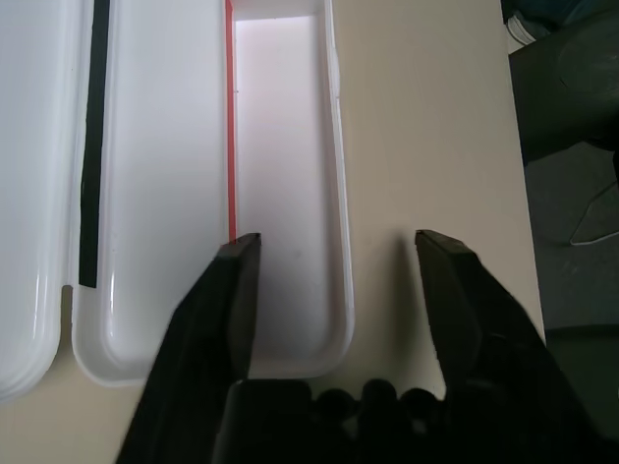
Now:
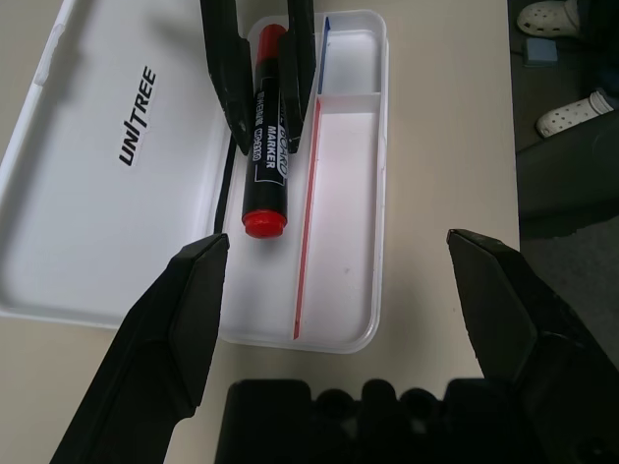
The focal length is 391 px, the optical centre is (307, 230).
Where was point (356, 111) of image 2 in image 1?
[286, 14]
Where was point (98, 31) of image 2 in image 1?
out of view
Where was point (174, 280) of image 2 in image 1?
on the gripper
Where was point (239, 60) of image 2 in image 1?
out of view
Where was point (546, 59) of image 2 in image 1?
out of view
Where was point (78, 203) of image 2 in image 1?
out of view
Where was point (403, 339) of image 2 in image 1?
[390, 344]
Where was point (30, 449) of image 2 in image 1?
out of view
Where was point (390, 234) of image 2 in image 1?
[355, 193]
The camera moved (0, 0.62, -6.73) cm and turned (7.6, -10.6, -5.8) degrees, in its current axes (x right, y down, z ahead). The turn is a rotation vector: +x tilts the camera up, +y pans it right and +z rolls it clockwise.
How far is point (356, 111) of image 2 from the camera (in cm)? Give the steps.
Same point in image 1: (286, 14)
Lens distortion: small
With the camera's turn undone = (286, 14) rotated by (-7.6, 10.6, 5.8) degrees = (376, 78)
Shift in y = 78 − 111 = -33 px
Pixels from centre = 78 − 230 = -152 px
Depth = (focal length × move down − pixels from centre × move ahead) ÷ shift = (391 × 0.62 − (-152) × (-6.73)) ÷ (-33) = (242.42 − 1022.96) ÷ (-33) = -780.54 ÷ (-33) = 23.7 cm
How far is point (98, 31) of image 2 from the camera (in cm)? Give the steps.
Same point in image 1: out of view, so can't triangulate
Estimated depth ≈ 16.7 cm
